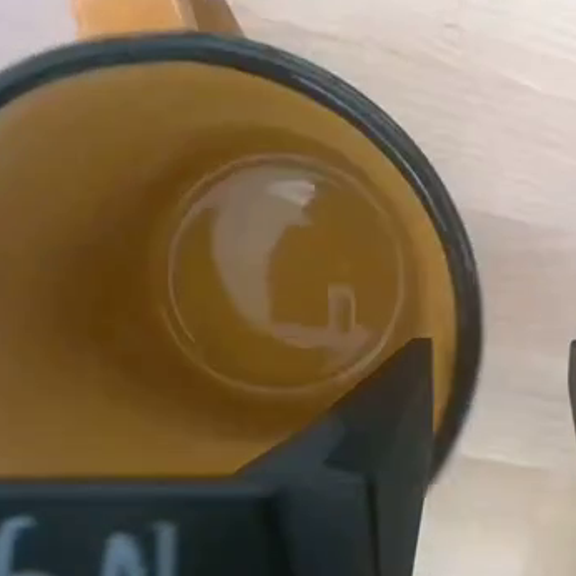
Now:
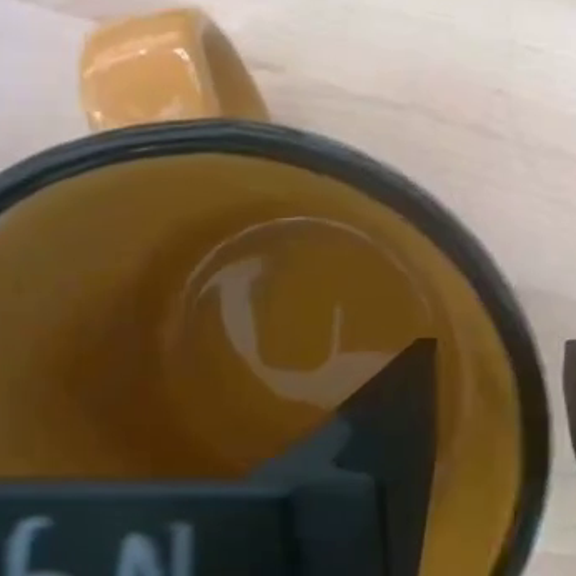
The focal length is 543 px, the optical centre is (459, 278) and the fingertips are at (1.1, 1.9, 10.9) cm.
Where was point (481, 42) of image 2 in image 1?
out of view
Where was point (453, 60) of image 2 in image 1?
out of view
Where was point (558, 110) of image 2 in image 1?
[507, 43]
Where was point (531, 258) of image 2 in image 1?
[484, 186]
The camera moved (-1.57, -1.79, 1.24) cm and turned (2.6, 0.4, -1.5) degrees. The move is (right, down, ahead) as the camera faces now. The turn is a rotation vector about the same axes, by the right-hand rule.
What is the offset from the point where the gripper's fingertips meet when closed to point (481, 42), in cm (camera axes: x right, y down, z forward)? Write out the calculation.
Match in image 1: out of view, so can't triangulate
Estimated depth: about 17.9 cm
Right of the camera = (x - centre x) * depth / focal length = (481 - 459) * 17.9 / 543 = 0.7 cm
Down from the camera = (y - centre y) * depth / focal length = (42 - 278) * 17.9 / 543 = -7.8 cm
From the fingertips = (right, down, depth) - fingertips = (0.7, -7.8, 17.9) - (1.1, 1.9, 10.9) = (-0.4, -9.7, 7.0) cm
Between the fingers? no
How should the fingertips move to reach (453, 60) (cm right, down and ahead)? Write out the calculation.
Match in image 1: out of view, so can't triangulate
Estimated depth: about 17.9 cm
Right of the camera = (x - centre x) * depth / focal length = (453 - 459) * 17.9 / 543 = -0.2 cm
Down from the camera = (y - centre y) * depth / focal length = (60 - 278) * 17.9 / 543 = -7.2 cm
From the fingertips = (right, down, depth) - fingertips = (-0.2, -7.2, 17.9) - (1.1, 1.9, 10.9) = (-1.3, -9.1, 7.0) cm
Between the fingers? no
